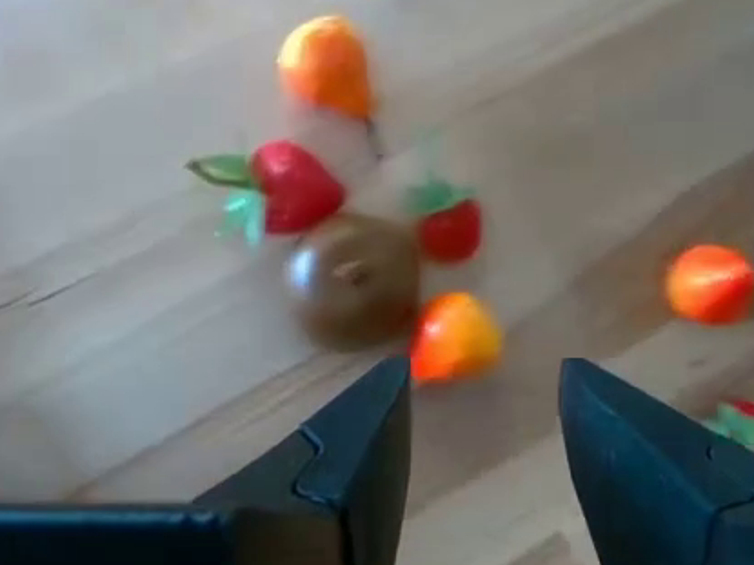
Query: Which side of the fingers is the orange fruit at (322, 60) on, and how far over? Use mm.
Result: left by 47 mm
Query: Are your fingers closer to the brown fruit at (355, 266) or the strawberry at (286, 197)?
Result: the brown fruit
Query: Looking through the wrist camera, do I go up or down to face the orange fruit at (322, 60) head-on?
Result: up
Query: Determine the axial distance between the fingertips and the orange fruit at (322, 60). Use mm.
Result: ~118 mm
